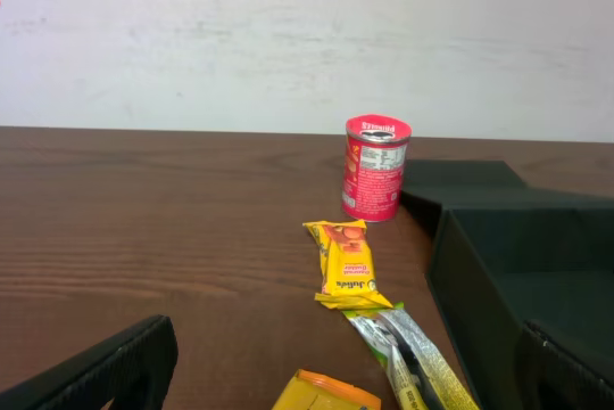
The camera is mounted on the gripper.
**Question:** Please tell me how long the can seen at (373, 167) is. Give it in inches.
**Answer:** It comes to about 4.7 inches.

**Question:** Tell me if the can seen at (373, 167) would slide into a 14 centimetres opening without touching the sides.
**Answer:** Yes

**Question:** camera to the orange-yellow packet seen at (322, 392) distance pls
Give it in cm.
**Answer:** Depth: 22.8 centimetres.

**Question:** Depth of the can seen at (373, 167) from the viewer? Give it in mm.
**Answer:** 385 millimetres, roughly.

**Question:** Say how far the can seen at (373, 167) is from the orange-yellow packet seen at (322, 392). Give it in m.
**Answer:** Estimated: 0.225 metres.

